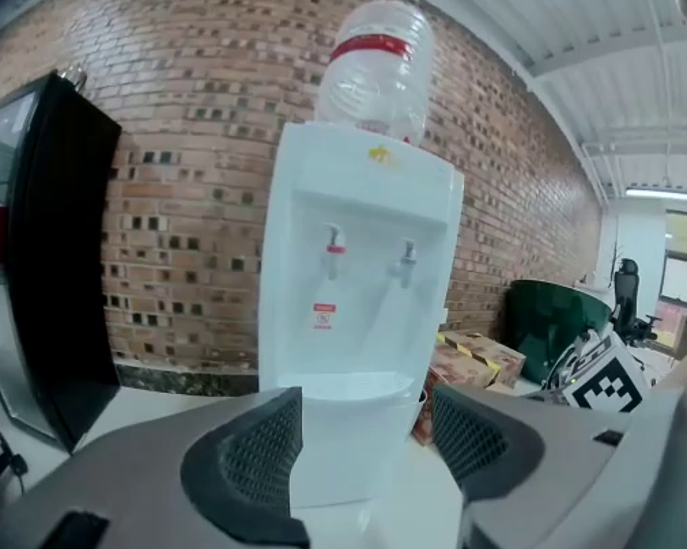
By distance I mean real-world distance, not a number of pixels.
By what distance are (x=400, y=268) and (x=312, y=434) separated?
1.099 feet

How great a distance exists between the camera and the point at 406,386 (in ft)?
1.053

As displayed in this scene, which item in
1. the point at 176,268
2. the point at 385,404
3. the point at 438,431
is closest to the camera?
the point at 438,431

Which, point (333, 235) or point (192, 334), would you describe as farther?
point (192, 334)

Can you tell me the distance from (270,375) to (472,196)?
1.231 meters

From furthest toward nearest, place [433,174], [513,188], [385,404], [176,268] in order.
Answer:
[513,188]
[176,268]
[385,404]
[433,174]

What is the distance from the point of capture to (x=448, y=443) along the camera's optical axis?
0.067 metres

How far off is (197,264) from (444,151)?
3.941ft

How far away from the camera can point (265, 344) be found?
0.283 m

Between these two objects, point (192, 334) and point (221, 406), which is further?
point (192, 334)

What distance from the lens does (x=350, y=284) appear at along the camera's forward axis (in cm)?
32.3

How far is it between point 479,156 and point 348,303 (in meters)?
1.231

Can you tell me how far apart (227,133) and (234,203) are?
0.867 ft

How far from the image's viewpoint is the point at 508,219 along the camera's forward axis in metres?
1.099

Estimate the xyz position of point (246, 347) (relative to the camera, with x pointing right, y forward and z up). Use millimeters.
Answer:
(-394, 770, -289)

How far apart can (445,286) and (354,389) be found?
0.231 metres

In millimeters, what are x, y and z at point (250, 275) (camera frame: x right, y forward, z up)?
(-343, 737, -1)

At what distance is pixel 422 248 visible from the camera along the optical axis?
12.58 inches

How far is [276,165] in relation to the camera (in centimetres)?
25.0

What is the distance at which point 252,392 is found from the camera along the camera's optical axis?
2.563ft

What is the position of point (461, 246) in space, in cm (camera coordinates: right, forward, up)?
(64.4, 100.8, 15.9)

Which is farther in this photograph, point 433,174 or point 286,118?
point 286,118

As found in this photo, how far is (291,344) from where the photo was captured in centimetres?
31.2
